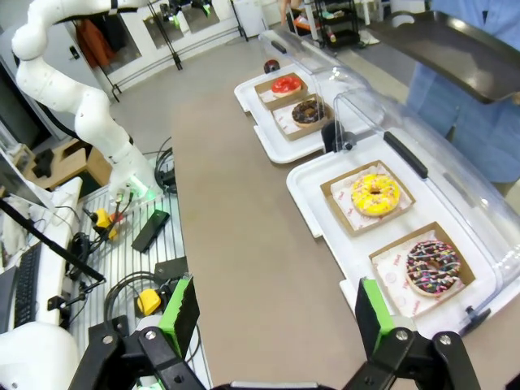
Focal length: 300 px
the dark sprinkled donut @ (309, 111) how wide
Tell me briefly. The dark sprinkled donut @ (309, 111) has a width of 8.6 cm.
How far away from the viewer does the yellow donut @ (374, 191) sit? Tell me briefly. In camera coordinates, the yellow donut @ (374, 191) has a depth of 52.9 cm.
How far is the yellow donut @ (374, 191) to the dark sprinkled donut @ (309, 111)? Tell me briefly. Going straight from the yellow donut @ (374, 191) to the dark sprinkled donut @ (309, 111) covers 31.6 cm.
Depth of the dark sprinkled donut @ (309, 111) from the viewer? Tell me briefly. The camera sees the dark sprinkled donut @ (309, 111) at a depth of 74.3 cm.
